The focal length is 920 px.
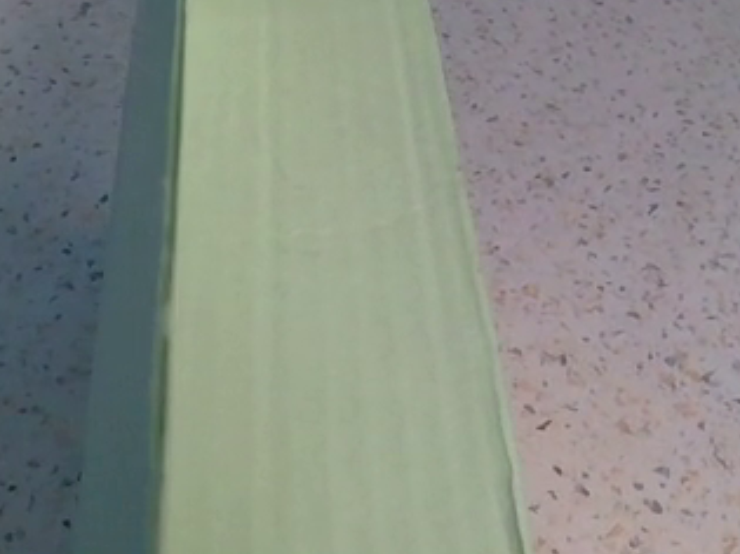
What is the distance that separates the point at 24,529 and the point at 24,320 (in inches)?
2.26

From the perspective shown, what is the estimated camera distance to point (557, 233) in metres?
0.27

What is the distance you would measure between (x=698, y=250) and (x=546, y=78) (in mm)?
80

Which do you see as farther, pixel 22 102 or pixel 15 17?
pixel 15 17

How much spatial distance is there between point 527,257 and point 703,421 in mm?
63

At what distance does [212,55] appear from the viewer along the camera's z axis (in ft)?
0.37

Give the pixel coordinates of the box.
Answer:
[304,301]

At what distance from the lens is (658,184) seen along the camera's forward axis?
0.928ft

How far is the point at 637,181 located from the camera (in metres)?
0.28

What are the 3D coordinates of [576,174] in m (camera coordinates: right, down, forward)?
(0.061, -0.030, 0.282)

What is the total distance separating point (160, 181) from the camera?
9.9cm

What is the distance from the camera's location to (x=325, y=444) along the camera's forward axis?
0.08 m

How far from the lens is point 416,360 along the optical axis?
9.0cm

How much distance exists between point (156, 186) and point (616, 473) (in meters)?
0.15

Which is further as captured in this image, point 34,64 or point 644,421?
point 34,64

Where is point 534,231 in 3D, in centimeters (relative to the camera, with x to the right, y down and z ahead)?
(4.6, -1.3, 26.4)

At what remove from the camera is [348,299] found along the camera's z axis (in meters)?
0.09

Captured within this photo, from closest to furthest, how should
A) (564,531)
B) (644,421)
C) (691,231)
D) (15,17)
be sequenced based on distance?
(564,531) → (644,421) → (691,231) → (15,17)
